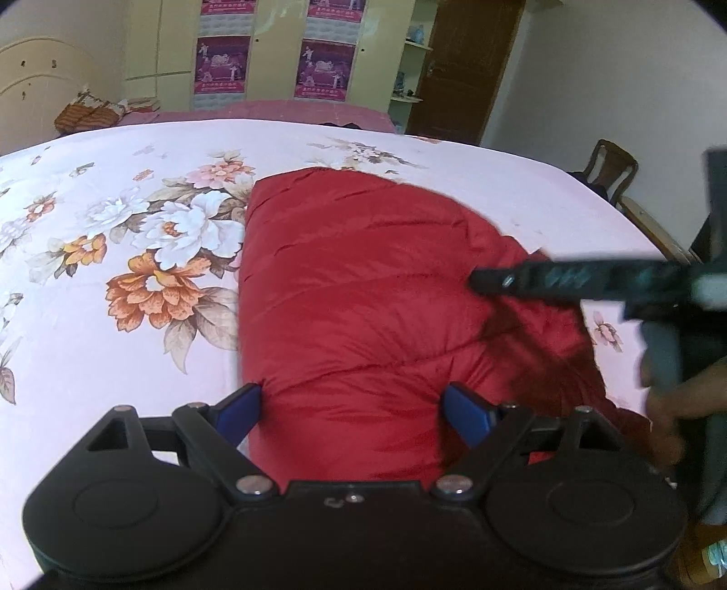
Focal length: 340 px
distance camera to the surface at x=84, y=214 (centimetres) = 29
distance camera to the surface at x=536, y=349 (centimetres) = 17
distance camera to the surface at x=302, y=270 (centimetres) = 17
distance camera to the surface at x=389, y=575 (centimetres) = 4
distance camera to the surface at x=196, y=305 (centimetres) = 23
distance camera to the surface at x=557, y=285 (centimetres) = 15
